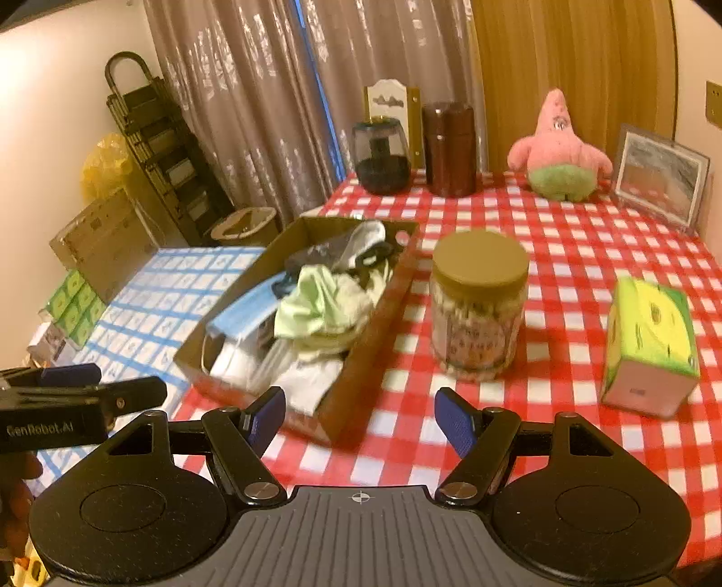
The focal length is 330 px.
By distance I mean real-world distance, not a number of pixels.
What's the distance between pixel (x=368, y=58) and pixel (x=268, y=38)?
22.2 inches
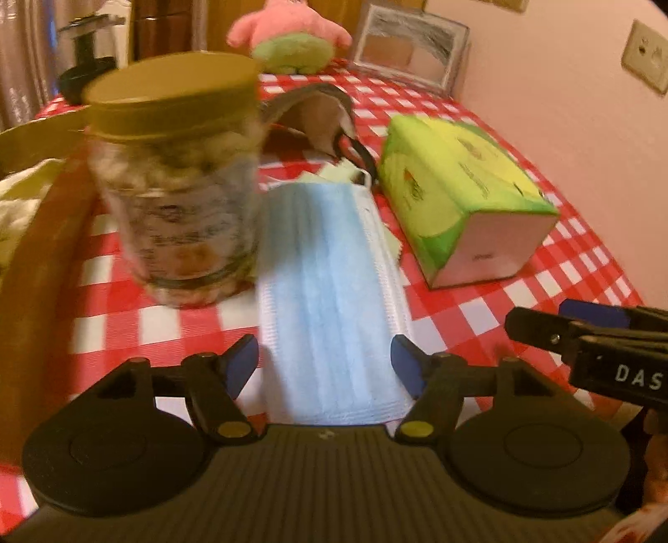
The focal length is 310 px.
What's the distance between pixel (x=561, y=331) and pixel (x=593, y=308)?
2.9 inches
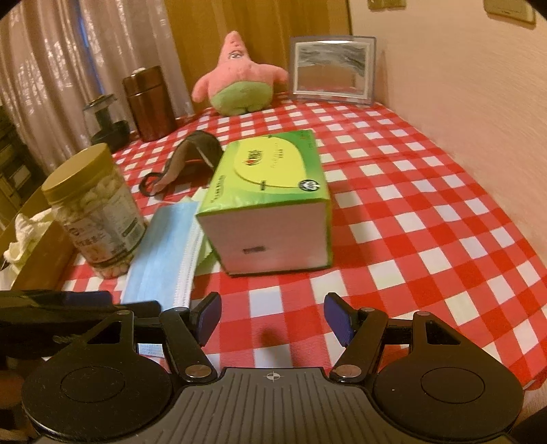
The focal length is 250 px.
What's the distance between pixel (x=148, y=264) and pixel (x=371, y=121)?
18.3 inches
